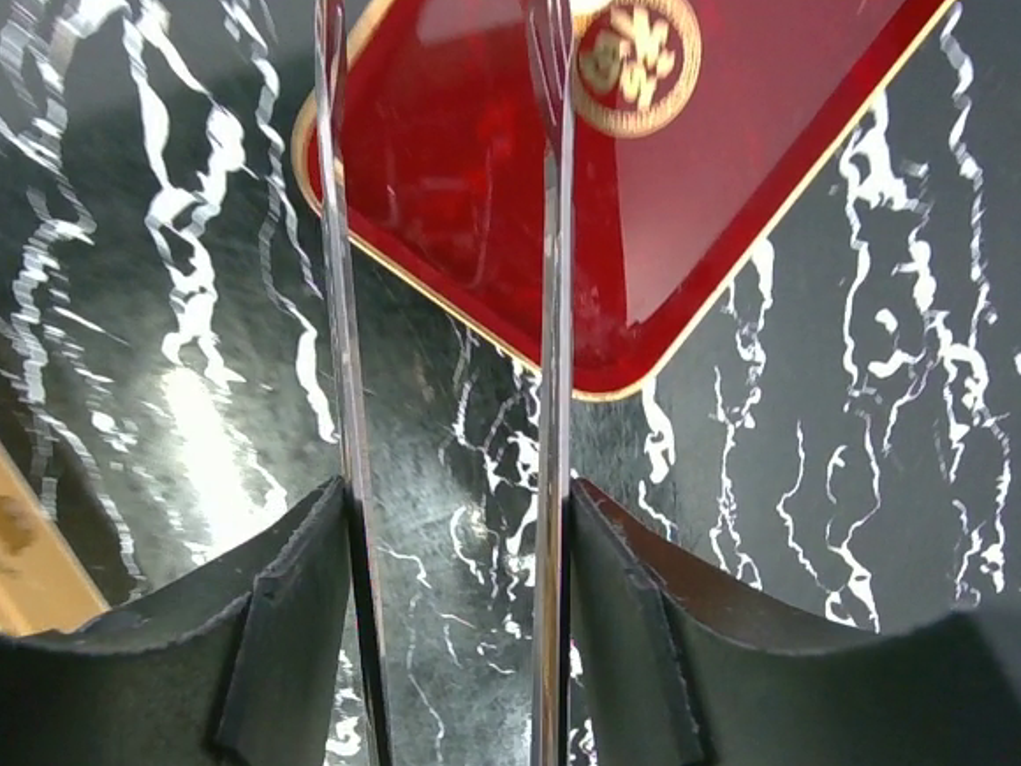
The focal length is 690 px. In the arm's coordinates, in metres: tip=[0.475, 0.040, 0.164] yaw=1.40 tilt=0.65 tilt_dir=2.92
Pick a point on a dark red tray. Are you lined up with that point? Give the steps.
Dark red tray: at (771, 60)
Spot straight below the gripper: (446, 371)
Error right in the image ≈ 0.129 m
Error up in the image ≈ 0.124 m
Image right, in the arm's axes = (cos(yaw), sin(yaw)) = (cos(1.40), sin(1.40)) = (0.170, 0.985)
Image up, in the arm's axes = (-sin(yaw), cos(yaw)) = (-0.985, 0.170)
Move = error right · image right + error up · image up = 0.129 · (0.170, 0.985) + 0.124 · (-0.985, 0.170) = (-0.100, 0.148) m
Target = tip + move = (0.475, 0.040) + (-0.100, 0.148) = (0.375, 0.188) m
Length of the move = √((-0.100)² + 0.148²) = 0.179 m
Lined up (within 0.02 m)? 0.179 ≥ 0.02, so no
